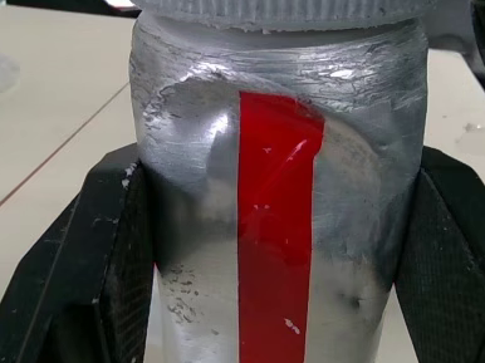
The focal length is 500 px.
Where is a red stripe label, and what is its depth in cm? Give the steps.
Location: (278, 227)
Edge pixels: (238, 253), (311, 255)
Size in pixels = √((311 - 238)² + (255 - 253)²) = 73 px
Actual size ≈ 1.1 cm
Distance = focal length · actual size / size in pixels = 500 · 1.1 / 73 = 7.5 cm
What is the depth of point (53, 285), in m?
0.06
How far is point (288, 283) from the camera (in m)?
0.07
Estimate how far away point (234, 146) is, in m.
0.07
